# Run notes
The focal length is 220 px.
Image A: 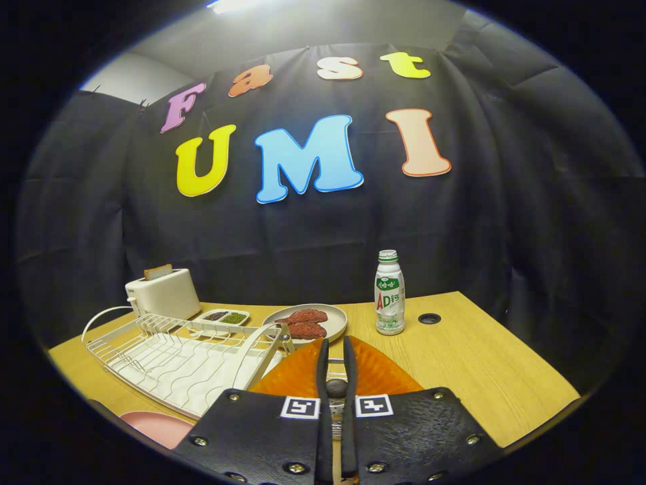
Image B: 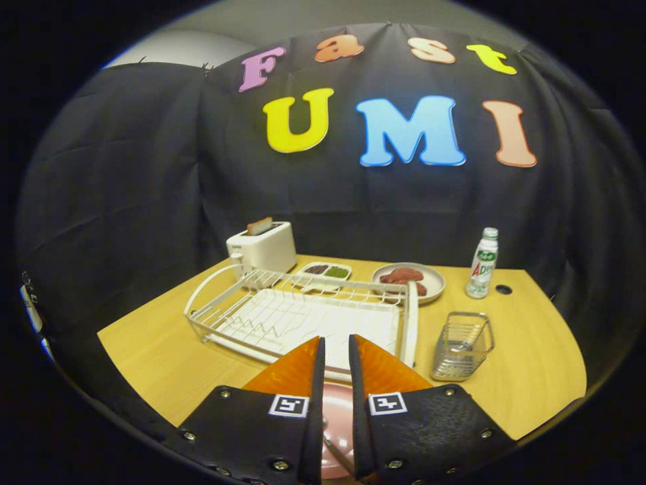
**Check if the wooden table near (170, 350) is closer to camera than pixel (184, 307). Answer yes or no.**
yes

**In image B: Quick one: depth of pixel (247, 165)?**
Its depth is about 33 inches.

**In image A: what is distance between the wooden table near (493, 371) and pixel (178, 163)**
roughly 45 inches

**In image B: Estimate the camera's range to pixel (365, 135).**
25 inches from the camera.

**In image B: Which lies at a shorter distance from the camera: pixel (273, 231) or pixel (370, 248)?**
Pixel (273, 231) is nearer the lens.

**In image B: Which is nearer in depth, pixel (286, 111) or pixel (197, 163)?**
It's pixel (286, 111).

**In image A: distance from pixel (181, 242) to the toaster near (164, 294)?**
About 13 inches, straight-line.

